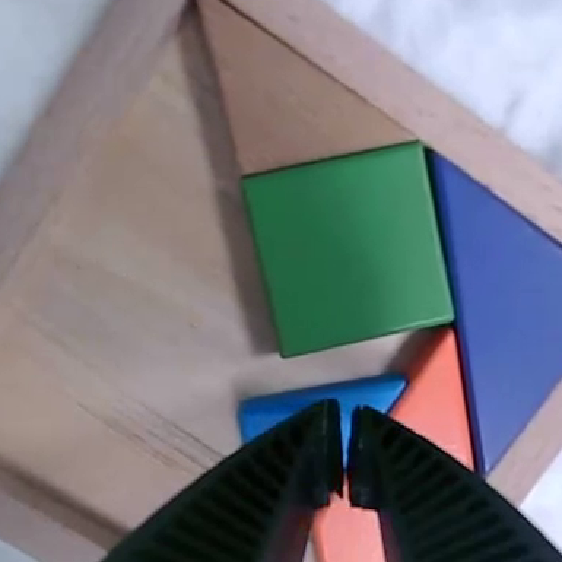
To get to the spot where the wooden tray near (x=73, y=368) is, the large blue triangle near (x=530, y=305) should go, by the camera's axes, 9.1 centimetres to the left, 1.2 centimetres down and 0.3 centimetres forward.
The green square is the target; the vertical direction the wooden tray near (x=73, y=368) needs to travel in the image is up.
In this photo, the way the large blue triangle must go, left or right, to reach the green square is left.
